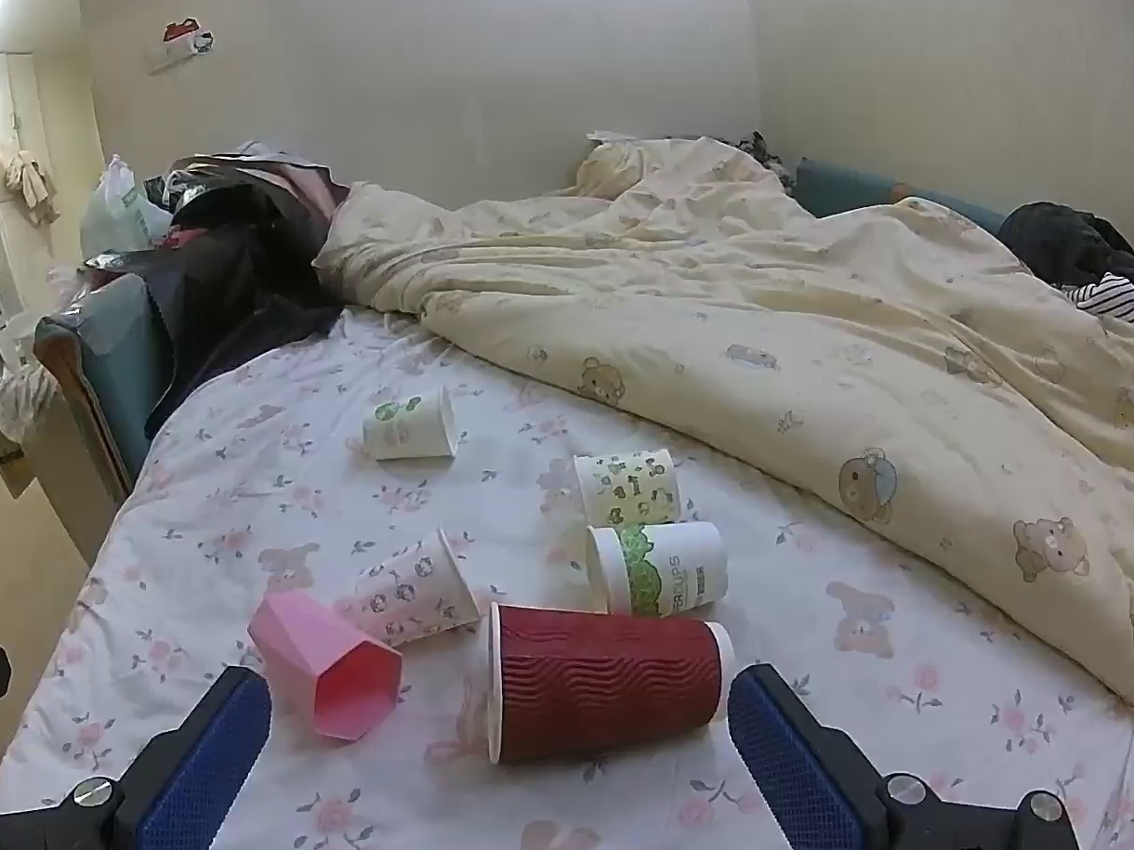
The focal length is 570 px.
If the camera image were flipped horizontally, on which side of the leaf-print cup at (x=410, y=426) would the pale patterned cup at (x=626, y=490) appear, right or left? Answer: Left
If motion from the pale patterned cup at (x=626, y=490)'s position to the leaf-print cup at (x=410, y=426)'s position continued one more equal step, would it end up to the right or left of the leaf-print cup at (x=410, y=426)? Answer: Left
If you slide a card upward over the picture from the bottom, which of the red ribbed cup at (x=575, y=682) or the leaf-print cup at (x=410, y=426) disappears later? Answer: The leaf-print cup
